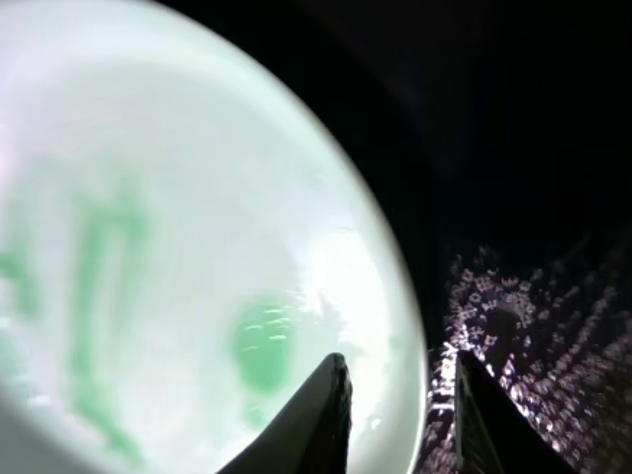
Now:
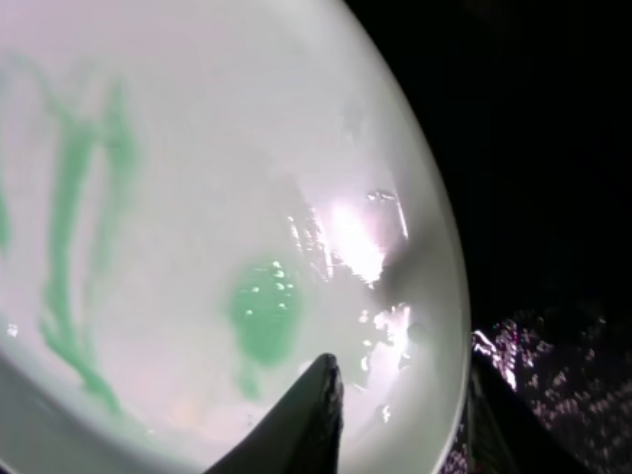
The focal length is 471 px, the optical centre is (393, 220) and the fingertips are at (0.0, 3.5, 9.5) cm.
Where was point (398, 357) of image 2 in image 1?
[379, 369]
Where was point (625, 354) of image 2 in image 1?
[553, 336]
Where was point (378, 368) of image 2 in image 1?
[363, 382]
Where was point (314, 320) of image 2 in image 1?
[305, 345]
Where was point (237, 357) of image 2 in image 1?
[240, 390]
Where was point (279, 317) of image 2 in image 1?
[275, 348]
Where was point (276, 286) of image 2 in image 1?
[270, 321]
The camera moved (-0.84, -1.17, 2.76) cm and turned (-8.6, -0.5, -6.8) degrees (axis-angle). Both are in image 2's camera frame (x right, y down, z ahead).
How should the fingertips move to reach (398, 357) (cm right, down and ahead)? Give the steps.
Same point in image 1: (379, 369)
Lens distortion: small
Corrected for the turn = (379, 369) rotated by (8.6, 0.5, 6.8) degrees = (371, 292)
Disparity in y = 292 - 357 = -65 px
Pixels from centre = 292 - 220 = 72 px
Depth = (focal length * move down - pixels from centre * move ahead) / disparity = (471 * (-1.17) - 72 * 2.76) / (-65) = (-551.07 - 198.72) / (-65) = -749.79 / (-65) = 11.5 cm
Right of the camera = (x - centre x) * depth / focal length = (398 - 393) * 11.5 / 471 = 0.1 cm
Down from the camera = (y - centre y) * depth / focal length = (357 - 220) * 11.5 / 471 = 3.3 cm
From the fingertips = (right, down, depth) - fingertips = (0.1, 3.3, 11.5) - (0.0, 3.5, 9.5) = (0.1, -0.2, 2.0) cm
Is that point where the fingertips would close? no
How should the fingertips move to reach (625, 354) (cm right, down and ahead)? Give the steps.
Same point in image 1: (553, 336)
Lens distortion: small
Corrected for the turn = (553, 336) rotated by (8.6, 0.5, 6.8) degrees = (543, 281)
Disparity in x = 543 - 625 = -82 px
Pixels from centre = 543 - 393 = 150 px
Depth = (focal length * move right - pixels from centre * move ahead) / disparity = (471 * (-0.84) - 150 * 2.76) / (-82) = (-395.64 - 414) / (-82) = -809.64 / (-82) = 9.9 cm
Right of the camera = (x - centre x) * depth / focal length = (625 - 393) * 9.9 / 471 = 4.9 cm
Down from the camera = (y - centre y) * depth / focal length = (354 - 220) * 9.9 / 471 = 2.8 cm
From the fingertips = (right, down, depth) - fingertips = (4.9, 2.8, 9.9) - (0.0, 3.5, 9.5) = (4.9, -0.7, 0.4) cm
Is that point where the fingertips would close? maybe
